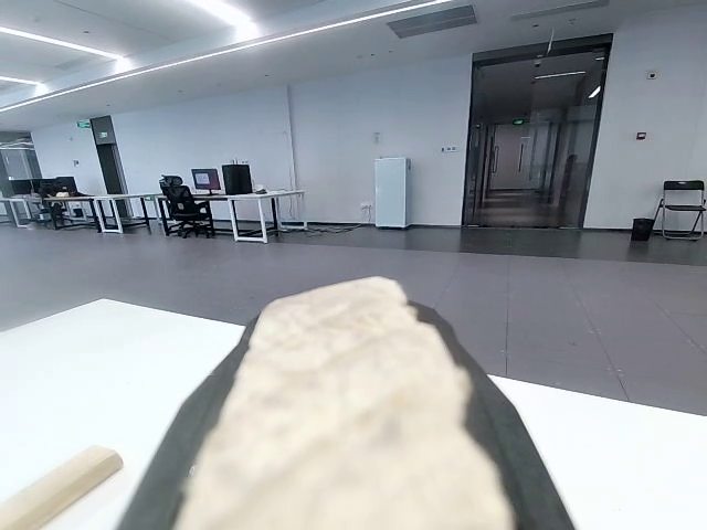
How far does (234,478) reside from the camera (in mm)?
46

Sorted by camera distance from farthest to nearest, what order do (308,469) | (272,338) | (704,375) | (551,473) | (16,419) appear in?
(704,375) → (16,419) → (551,473) → (272,338) → (308,469)

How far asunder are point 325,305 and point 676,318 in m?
2.82

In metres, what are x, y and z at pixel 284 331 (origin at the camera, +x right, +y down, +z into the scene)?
(-0.015, 0.011, 0.075)

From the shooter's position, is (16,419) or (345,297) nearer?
(345,297)

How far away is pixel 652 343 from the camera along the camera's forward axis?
1.78 meters

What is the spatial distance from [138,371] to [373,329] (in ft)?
1.75

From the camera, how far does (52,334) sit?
62.1 centimetres

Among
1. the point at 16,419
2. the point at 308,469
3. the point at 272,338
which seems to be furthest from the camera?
the point at 16,419

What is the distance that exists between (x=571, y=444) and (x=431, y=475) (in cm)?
39.0

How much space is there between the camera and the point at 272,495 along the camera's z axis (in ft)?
0.15

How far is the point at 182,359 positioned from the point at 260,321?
0.51 m

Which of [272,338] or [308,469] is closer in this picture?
[308,469]

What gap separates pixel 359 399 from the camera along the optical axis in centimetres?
5.7

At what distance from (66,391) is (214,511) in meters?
0.55

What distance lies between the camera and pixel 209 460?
48mm

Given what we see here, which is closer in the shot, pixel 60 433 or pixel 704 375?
pixel 60 433

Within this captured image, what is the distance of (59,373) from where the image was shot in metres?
0.48

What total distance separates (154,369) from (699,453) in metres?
0.66

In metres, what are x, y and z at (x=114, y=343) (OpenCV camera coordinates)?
(-0.407, 0.102, 0.575)

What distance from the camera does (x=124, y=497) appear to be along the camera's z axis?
0.949 ft

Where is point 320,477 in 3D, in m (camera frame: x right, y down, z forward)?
(-0.004, 0.027, 0.046)

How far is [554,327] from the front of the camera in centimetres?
200.7
